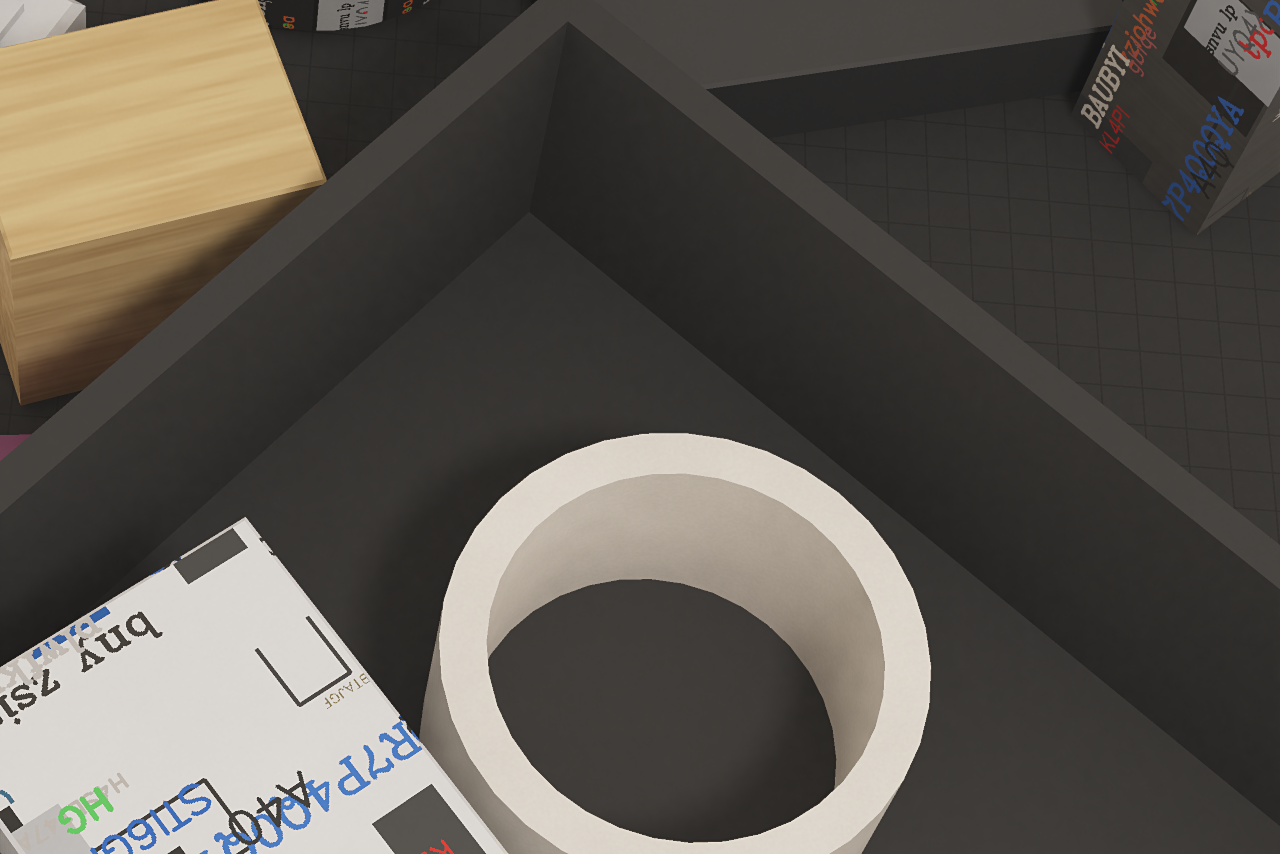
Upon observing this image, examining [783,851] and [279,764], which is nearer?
[279,764]

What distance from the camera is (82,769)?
0.532m

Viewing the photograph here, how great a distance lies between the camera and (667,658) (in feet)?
2.107

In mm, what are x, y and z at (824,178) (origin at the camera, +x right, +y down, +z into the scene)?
(42, -56, 708)

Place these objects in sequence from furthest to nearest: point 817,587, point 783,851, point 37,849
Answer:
point 817,587 → point 783,851 → point 37,849

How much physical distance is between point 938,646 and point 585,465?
9.4cm

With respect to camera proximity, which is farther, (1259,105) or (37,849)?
(1259,105)

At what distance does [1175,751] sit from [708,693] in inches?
3.86

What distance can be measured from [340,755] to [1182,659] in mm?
183

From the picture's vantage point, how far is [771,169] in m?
0.616

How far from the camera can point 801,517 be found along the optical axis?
1.995ft

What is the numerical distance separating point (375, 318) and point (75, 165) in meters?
0.074

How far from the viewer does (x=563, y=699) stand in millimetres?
635

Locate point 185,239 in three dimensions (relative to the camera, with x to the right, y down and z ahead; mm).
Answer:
(-90, -37, 618)

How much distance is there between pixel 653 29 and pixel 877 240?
10.2cm

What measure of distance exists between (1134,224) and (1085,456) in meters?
0.126

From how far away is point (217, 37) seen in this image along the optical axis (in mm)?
630

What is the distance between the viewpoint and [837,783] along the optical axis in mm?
631

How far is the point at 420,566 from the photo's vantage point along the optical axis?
2.114 feet

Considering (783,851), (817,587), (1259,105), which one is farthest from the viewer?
(1259,105)

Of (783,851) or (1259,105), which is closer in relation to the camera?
(783,851)

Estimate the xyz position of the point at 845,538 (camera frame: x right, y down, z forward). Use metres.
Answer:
(0.040, 0.022, 0.607)

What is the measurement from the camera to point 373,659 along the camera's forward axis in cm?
63.3
